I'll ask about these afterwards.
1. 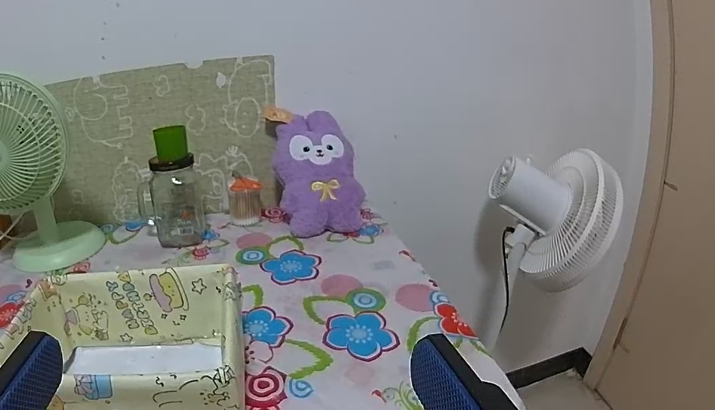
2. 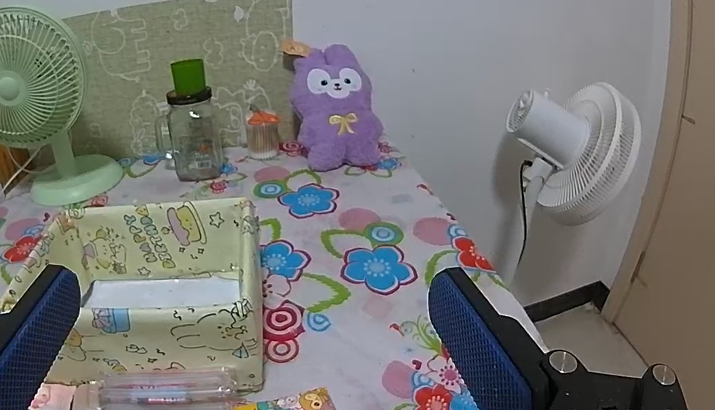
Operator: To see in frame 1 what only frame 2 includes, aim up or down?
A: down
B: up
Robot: A
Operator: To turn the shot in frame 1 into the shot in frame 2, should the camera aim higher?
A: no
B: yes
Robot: A
